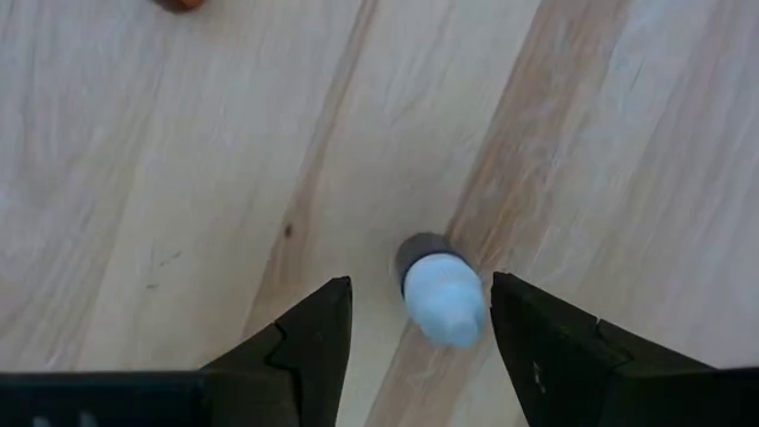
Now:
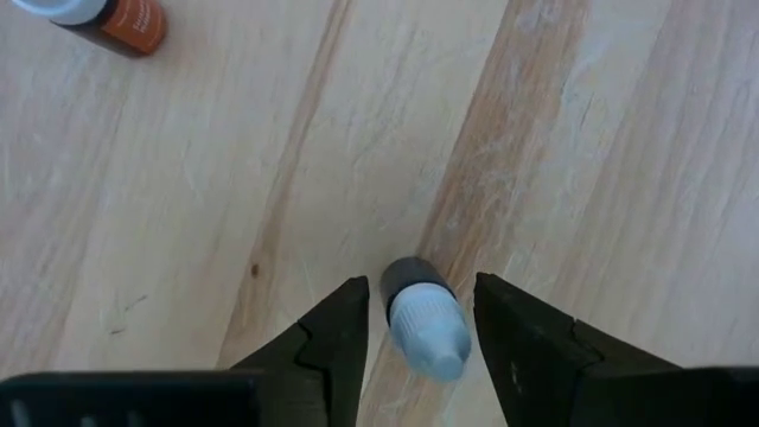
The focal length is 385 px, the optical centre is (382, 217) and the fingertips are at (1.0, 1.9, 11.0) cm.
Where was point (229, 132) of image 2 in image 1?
[268, 90]
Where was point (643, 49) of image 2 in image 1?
[703, 8]
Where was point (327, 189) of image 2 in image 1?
[364, 150]
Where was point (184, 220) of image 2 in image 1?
[220, 179]
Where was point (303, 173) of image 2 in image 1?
[340, 134]
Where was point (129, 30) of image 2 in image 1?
out of view
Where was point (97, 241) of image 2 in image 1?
[136, 197]
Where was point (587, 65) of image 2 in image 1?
[641, 26]
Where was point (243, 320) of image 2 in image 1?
[275, 280]
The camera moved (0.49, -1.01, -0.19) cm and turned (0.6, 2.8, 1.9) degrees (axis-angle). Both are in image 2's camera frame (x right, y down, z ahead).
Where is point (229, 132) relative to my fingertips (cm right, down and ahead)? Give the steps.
Match in image 1: (268, 90)
Lens distortion: small
Without the rotation = (268, 90) rotated by (-0.6, -2.8, -1.9) degrees = (243, 97)
Disparity in y = 97 - 132 = -35 px
Pixels from centre = 97 - 217 = -120 px
Depth = (focal length · move down - pixels from centre · move ahead) / disparity = (385 · (-1.01) - (-120) · (-0.19)) / (-35) = (-388.85 - 22.8) / (-35) = -411.65 / (-35) = 11.8 cm
Right of the camera = (x - centre x) · depth / focal length = (229 - 382) · 11.8 / 385 = -4.7 cm
Down from the camera = (y - centre y) · depth / focal length = (132 - 217) · 11.8 / 385 = -2.6 cm
From the fingertips = (right, down, depth) - fingertips = (-4.7, -2.6, 11.8) - (1.0, 1.9, 11.0) = (-5.7, -4.5, 0.8) cm
Between the fingers? no
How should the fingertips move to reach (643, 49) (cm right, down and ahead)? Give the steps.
Match in image 1: (703, 8)
Lens distortion: small
Without the rotation = (703, 8) rotated by (-0.6, -2.8, -1.9) degrees = (664, 11)
Disparity in y = 11 - 49 = -38 px
Pixels from centre = 11 - 217 = -206 px
Depth = (focal length · move down - pixels from centre · move ahead) / disparity = (385 · (-1.01) - (-206) · (-0.19)) / (-38) = (-388.85 - 39.14) / (-38) = -427.99 / (-38) = 11.3 cm
Right of the camera ≈ 7.8 cm
Down from the camera ≈ -5.0 cm
From the fingertips = (right, down, depth) - fingertips = (7.8, -5.0, 11.3) - (1.0, 1.9, 11.0) = (6.8, -6.9, 0.3) cm
Between the fingers? no
